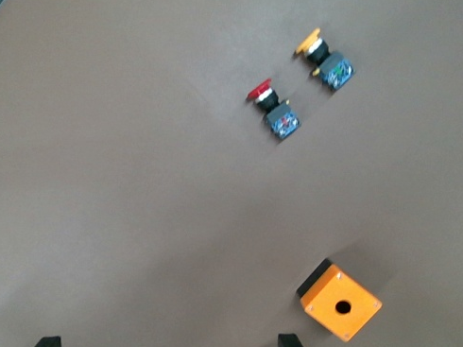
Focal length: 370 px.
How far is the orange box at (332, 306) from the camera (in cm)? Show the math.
True span ≈ 7.4 cm
Edge pixels: (320, 322), (353, 280)
Span in the image = √((353 - 320)² + (322 - 280)²) = 53 px
Depth = focal length × true span / span in the image = 370 × 7.4 / 53 = 51.7 cm
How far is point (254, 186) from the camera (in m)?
0.537
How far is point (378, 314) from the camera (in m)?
0.561
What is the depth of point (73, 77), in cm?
52.8
